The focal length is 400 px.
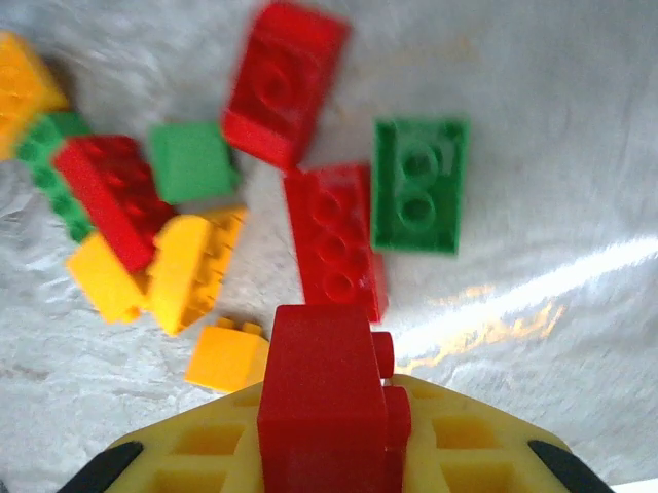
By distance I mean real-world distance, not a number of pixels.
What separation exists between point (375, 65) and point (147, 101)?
0.371 ft

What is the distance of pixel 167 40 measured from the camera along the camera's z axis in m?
0.182

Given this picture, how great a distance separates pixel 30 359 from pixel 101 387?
0.065 m

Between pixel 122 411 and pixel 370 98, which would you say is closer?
pixel 370 98

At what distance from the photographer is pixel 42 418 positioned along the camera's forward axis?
29.8cm

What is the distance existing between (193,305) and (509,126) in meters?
0.158

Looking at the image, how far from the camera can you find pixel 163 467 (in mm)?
58

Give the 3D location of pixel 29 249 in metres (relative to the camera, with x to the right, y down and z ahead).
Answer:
(-0.190, 0.001, 0.251)

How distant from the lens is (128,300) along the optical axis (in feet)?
0.627

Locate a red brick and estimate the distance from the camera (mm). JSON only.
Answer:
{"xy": [320, 401], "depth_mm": 61}

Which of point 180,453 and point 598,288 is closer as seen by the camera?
point 180,453

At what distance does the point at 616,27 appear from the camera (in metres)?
0.129

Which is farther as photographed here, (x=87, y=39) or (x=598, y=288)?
(x=87, y=39)

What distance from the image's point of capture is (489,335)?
170mm

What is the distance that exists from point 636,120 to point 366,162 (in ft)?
0.310

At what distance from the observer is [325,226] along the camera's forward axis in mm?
158

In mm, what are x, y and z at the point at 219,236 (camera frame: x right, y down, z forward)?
(-50, -5, 181)

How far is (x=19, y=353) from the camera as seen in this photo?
0.285 m
